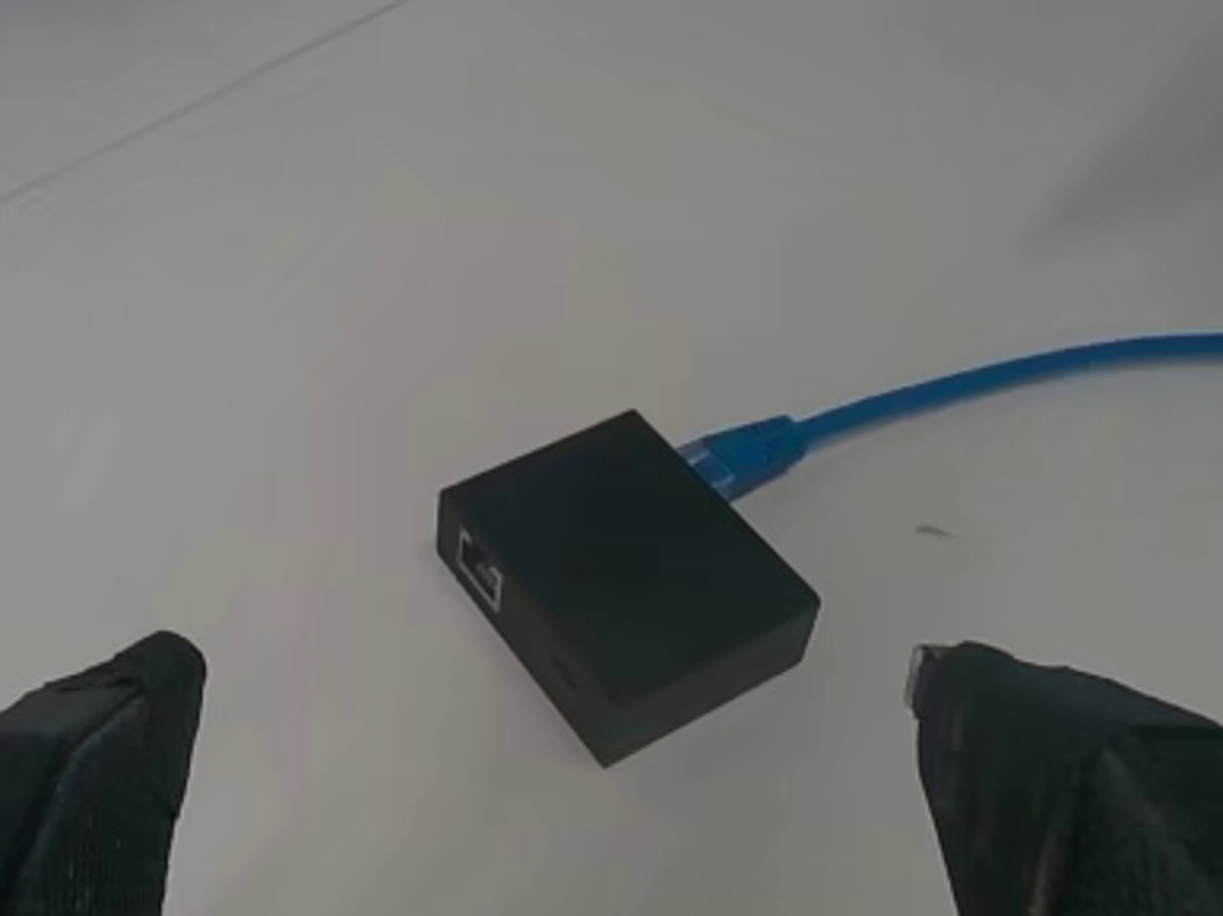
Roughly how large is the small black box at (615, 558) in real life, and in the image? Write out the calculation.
Physical size ≈ 5.6 cm
Endpoints: (536, 454), (724, 701)
Size in the image = sqrt((724 - 536)^2 + (701 - 454)^2) = 310 px
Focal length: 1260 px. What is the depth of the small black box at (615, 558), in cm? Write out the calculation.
Distance from the camera = focal length * physical size / size in the image = 1260 * 5.6 / 310 = 22.8 cm
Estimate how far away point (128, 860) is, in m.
0.083
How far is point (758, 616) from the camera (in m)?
0.210
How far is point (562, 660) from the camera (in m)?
0.210
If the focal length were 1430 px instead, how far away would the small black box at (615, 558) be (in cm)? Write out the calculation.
Distance from the camera = focal length * physical size / size in the image = 1430 * 5.6 / 310 = 25.8 cm
